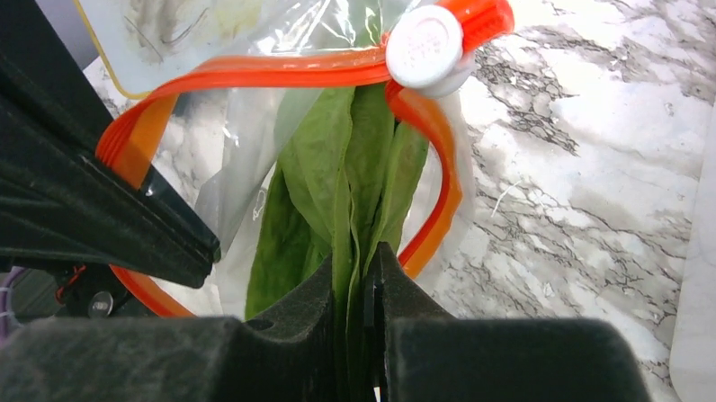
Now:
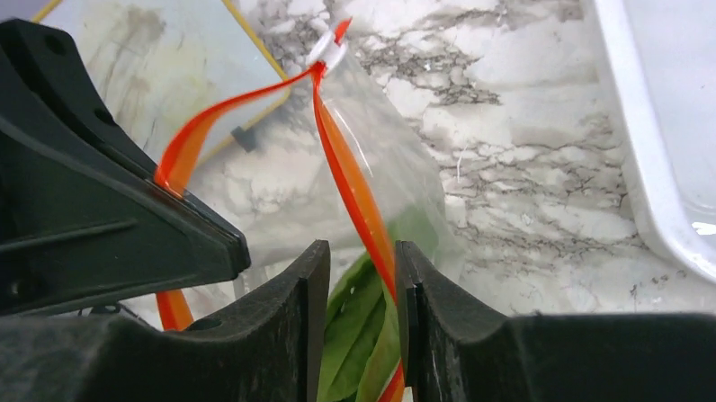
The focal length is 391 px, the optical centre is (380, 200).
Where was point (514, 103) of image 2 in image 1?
[591, 161]
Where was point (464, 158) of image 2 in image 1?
[509, 194]
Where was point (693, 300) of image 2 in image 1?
out of view
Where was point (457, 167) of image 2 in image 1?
[497, 200]
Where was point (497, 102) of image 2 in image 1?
[573, 150]
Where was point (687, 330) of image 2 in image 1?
on the gripper
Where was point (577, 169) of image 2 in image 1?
[628, 262]
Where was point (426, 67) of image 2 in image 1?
[512, 79]
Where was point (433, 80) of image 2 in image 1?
[513, 96]
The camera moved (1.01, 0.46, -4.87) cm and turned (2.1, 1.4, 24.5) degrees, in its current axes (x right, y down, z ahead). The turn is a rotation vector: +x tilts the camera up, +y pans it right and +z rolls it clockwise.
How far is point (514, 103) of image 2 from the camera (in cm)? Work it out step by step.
Same point in image 1: (591, 161)
Lens distortion: small
With the camera's turn undone = (591, 161) rotated by (-2.1, -1.4, -24.5) degrees = (546, 95)
Shift in x = 546 − 514 = 32 px
Pixels from centre = 546 − 380 = 166 px
Depth = (focal length × move right − pixels from centre × move ahead) / shift = (391 × 1.01 − 166 × (-4.87)) / 32 = (394.91 − (-808.42)) / 32 = 1203.33 / 32 = 37.6 cm
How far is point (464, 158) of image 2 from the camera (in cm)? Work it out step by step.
Same point in image 1: (509, 194)
Lens distortion: small
With the camera's turn undone = (509, 194) rotated by (-2.1, -1.4, -24.5) degrees = (488, 157)
Shift in x = 488 − 464 = 24 px
Pixels from centre = 488 − 380 = 108 px
Depth = (focal length × move right − pixels from centre × move ahead) / shift = (391 × 1.01 − 108 × (-4.87)) / 24 = (394.91 − (-525.96)) / 24 = 920.87 / 24 = 38.4 cm
